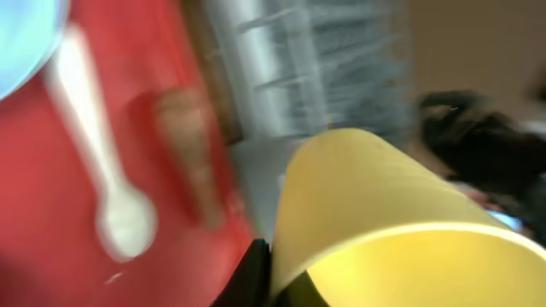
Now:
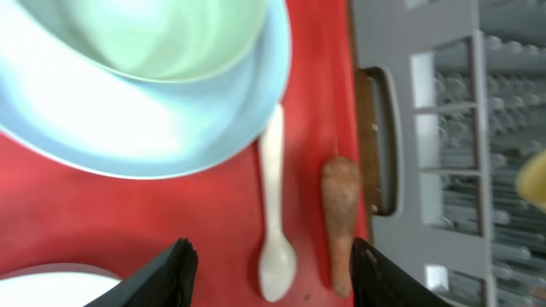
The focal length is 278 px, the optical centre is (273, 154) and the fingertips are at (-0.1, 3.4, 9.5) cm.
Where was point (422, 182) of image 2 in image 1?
[268, 98]
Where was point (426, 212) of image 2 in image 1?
[273, 126]
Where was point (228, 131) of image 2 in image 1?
out of view
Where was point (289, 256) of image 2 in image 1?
[143, 203]
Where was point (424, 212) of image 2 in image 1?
[272, 127]
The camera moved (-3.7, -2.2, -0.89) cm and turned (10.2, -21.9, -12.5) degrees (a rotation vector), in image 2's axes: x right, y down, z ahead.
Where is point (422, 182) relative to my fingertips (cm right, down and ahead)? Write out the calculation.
In image 1: (268, 98)
Lens distortion: small
Corrected for the turn = (268, 98) rotated by (-10.2, 21.9, 12.5) degrees = (385, 159)
Parallax in x = 385 - 422 = -37 px
Pixels from centre = 385 - 273 = 112 px
Depth = (focal length * move right - pixels from centre * move ahead) / parallax = (278 * (-3.7) - 112 * (-0.89)) / (-37) = (-1028.6 - (-99.68)) / (-37) = -928.92 / (-37) = 25.1 cm
Right of the camera ~ 13.6 cm
Down from the camera ~ 2.6 cm
Offset = (right, down, depth) - fingertips = (13.6, 2.6, 25.1) - (-0.1, 3.4, 9.5) = (13.7, -0.8, 15.6) cm
Between the fingers? no
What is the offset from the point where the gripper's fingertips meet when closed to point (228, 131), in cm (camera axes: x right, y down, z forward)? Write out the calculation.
In image 1: out of view, so can't triangulate
Depth by eye ~ 18.4 cm
Right of the camera = (x - centre x) * depth / focal length = (228 - 273) * 18.4 / 278 = -3.0 cm
Down from the camera = (y - centre y) * depth / focal length = (131 - 154) * 18.4 / 278 = -1.5 cm
Offset = (right, down, depth) - fingertips = (-3.0, -1.5, 18.4) - (-0.1, 3.4, 9.5) = (-2.9, -4.9, 8.9) cm
Between the fingers? no
